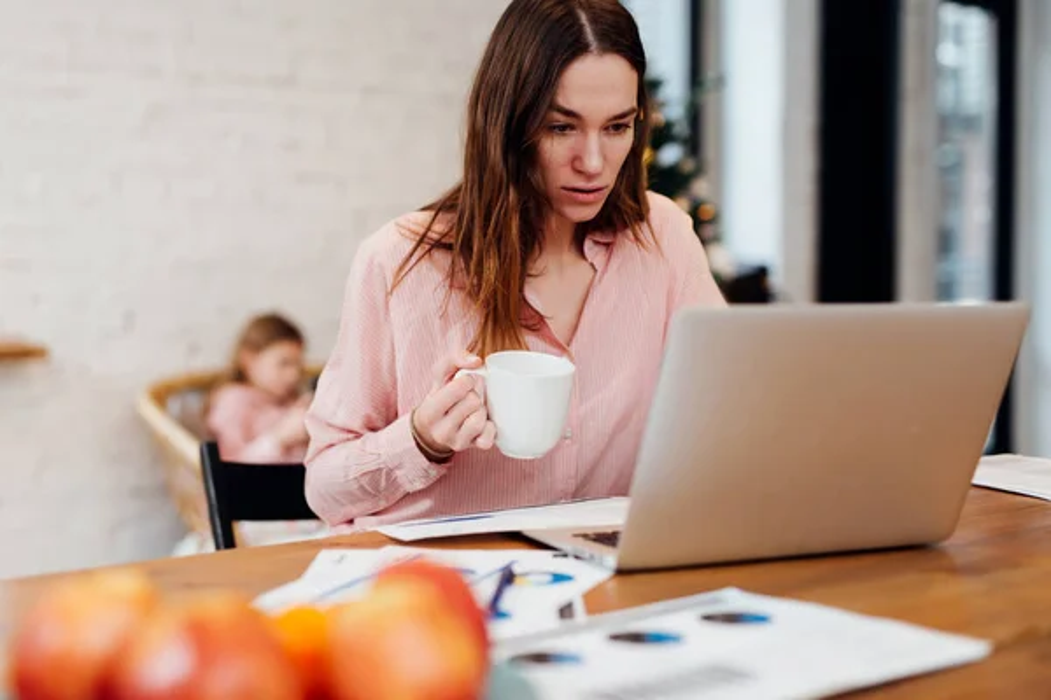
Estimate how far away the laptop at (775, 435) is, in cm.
90.9
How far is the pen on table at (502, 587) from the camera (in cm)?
86.4
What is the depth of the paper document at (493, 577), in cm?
88.4
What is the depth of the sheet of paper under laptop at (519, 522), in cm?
108.8
